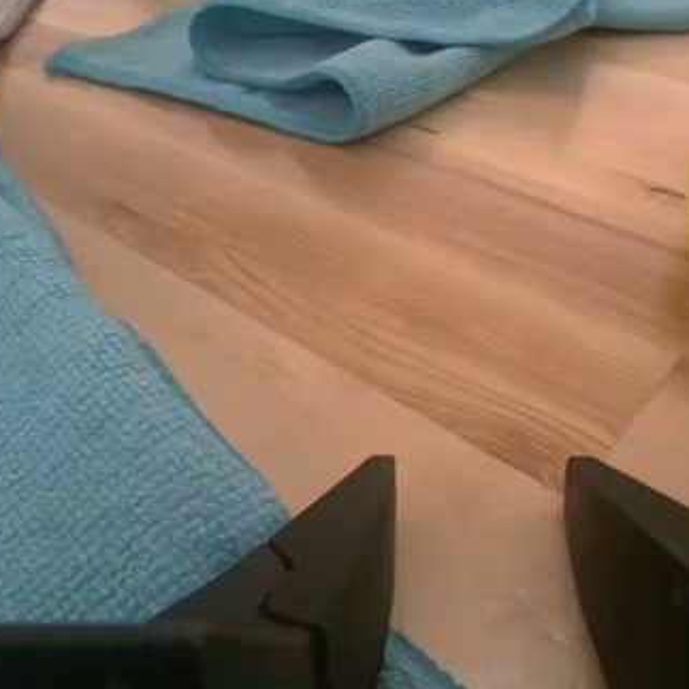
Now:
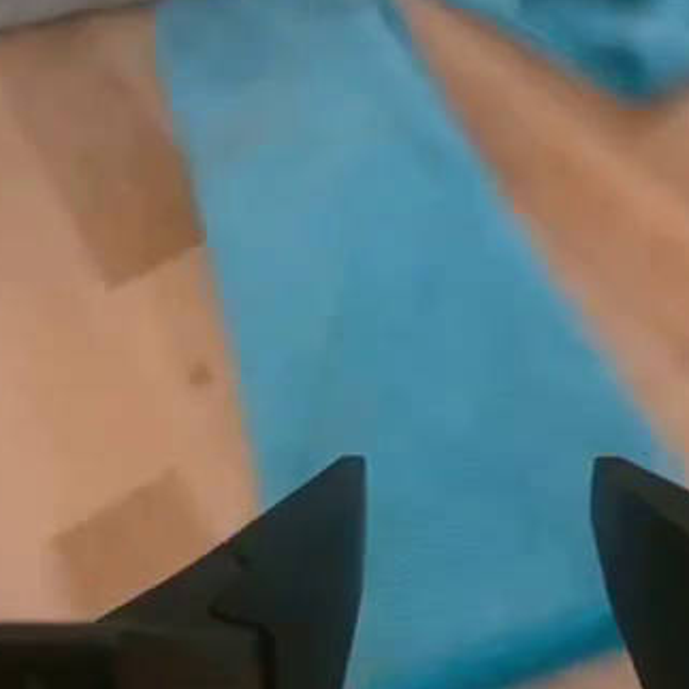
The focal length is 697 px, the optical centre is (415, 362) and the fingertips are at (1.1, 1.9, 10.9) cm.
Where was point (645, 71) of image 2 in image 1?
[357, 101]
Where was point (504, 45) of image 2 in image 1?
[183, 115]
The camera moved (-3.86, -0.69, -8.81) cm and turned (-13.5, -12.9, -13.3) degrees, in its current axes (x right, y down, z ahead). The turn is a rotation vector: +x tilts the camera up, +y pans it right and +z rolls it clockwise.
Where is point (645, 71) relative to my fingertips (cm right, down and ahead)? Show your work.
In image 1: (357, 101)
Lens distortion: small
Corrected for the turn = (357, 101) rotated by (13.5, 12.9, 13.3) degrees = (609, -103)
Shift in y = -103 - 71 = -174 px
Pixels from centre = -103 - 362 = -465 px
Depth = (focal length * move down - pixels from centre * move ahead) / shift = (697 * (-0.69) - (-465) * (-8.81)) / (-174) = (-480.93 - 4096.65) / (-174) = -4577.58 / (-174) = 26.3 cm
Right of the camera = (x - centre x) * depth / focal length = (645 - 415) * 26.3 / 697 = 8.7 cm
Down from the camera = (y - centre y) * depth / focal length = (71 - 362) * 26.3 / 697 = -11.0 cm
From the fingertips = (right, down, depth) - fingertips = (8.7, -11.0, 26.3) - (1.1, 1.9, 10.9) = (7.6, -12.9, 15.4) cm
If I closed now, would that point be between the fingertips? no
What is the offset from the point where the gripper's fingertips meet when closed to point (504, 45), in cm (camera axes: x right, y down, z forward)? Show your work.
In image 1: (183, 115)
Lens distortion: small
Corrected for the turn = (183, 115) rotated by (13.5, 12.9, 13.3) degrees = (416, -109)
Shift in y = -109 - 45 = -154 px
Pixels from centre = -109 - 362 = -471 px
Depth = (focal length * move down - pixels from centre * move ahead) / shift = (697 * (-0.69) - (-471) * (-8.81)) / (-154) = (-480.93 - 4149.51) / (-154) = -4630.44 / (-154) = 30.1 cm
Right of the camera = (x - centre x) * depth / focal length = (504 - 415) * 30.1 / 697 = 3.8 cm
Down from the camera = (y - centre y) * depth / focal length = (45 - 362) * 30.1 / 697 = -13.7 cm
From the fingertips = (right, down, depth) - fingertips = (3.8, -13.7, 30.1) - (1.1, 1.9, 10.9) = (2.7, -15.6, 19.2) cm
If I closed now, would that point be between the fingertips? no
